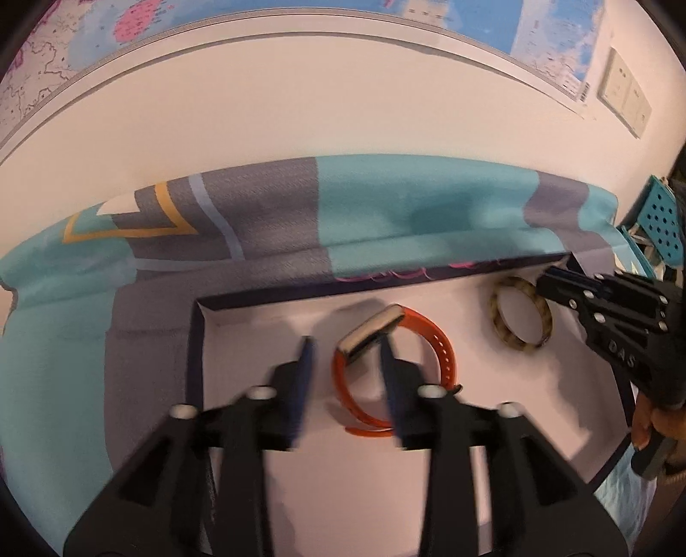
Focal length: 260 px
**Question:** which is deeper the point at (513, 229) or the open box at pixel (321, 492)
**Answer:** point at (513, 229)

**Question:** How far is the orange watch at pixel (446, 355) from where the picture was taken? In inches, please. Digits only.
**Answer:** 5.2

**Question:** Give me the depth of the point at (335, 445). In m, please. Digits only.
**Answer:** 0.113

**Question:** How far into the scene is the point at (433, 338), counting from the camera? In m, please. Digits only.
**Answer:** 0.139

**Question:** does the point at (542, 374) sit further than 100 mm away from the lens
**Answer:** yes

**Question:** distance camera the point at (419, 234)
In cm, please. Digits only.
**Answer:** 24.2

